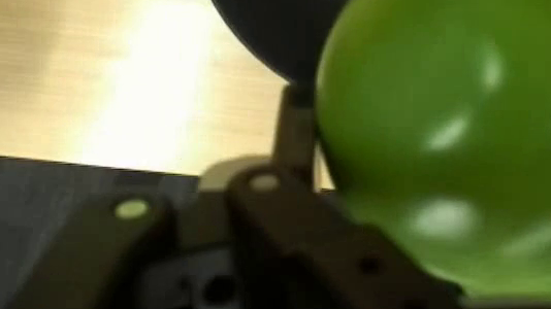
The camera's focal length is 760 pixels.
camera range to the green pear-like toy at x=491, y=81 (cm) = 11.9
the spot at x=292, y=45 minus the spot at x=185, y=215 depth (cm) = 19.7
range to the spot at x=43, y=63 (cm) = 41.0
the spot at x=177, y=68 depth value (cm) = 39.7
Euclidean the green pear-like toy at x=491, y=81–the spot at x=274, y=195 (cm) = 3.9
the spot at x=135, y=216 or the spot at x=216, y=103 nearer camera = spot at x=135, y=216
